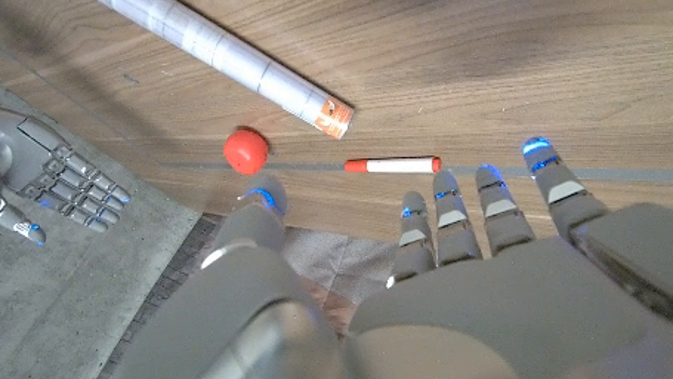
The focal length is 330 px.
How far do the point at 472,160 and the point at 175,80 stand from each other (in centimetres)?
42.1

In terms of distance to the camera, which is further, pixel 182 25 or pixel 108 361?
pixel 108 361

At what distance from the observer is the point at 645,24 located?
7.69 inches

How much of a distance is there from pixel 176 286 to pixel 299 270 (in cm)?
38.4

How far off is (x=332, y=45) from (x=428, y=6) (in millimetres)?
104

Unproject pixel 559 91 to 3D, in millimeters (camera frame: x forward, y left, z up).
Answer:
(259, -191, 77)

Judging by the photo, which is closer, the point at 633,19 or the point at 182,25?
the point at 633,19

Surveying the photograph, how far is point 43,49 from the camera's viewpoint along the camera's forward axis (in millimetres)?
564

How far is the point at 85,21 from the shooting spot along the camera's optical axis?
1.491 feet

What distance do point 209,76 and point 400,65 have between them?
10.55 inches

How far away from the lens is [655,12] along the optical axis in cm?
18.8

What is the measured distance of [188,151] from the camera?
69.9cm

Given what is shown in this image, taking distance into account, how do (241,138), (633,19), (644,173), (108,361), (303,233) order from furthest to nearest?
(108,361), (303,233), (241,138), (644,173), (633,19)

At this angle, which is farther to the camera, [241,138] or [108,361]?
[108,361]

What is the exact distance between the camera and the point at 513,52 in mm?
248

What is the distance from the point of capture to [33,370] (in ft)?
2.81

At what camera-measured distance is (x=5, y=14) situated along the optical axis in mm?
517

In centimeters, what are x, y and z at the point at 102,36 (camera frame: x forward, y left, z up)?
(46.4, 30.6, 18.7)

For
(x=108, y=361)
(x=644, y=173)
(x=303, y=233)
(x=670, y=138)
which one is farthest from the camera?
(x=108, y=361)

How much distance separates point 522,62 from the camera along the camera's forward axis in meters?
0.25

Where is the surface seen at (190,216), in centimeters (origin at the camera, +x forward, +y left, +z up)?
(113.3, 47.1, -8.0)

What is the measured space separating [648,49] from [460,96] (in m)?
0.14

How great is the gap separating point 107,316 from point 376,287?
0.76 metres
